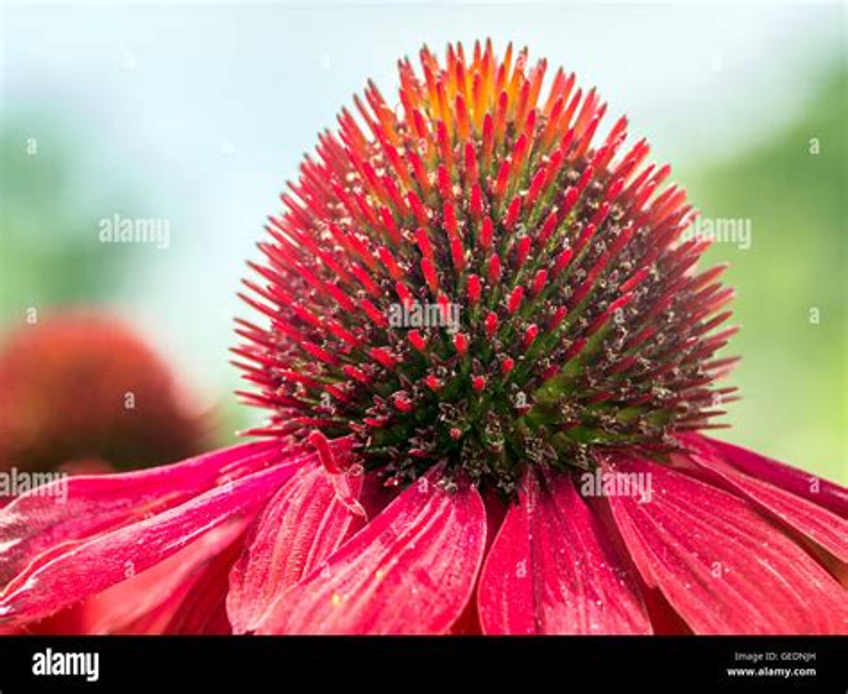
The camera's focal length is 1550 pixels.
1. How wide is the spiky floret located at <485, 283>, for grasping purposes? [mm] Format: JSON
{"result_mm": 37}
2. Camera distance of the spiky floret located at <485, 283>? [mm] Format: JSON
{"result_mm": 118}
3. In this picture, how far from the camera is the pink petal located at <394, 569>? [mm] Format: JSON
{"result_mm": 105}
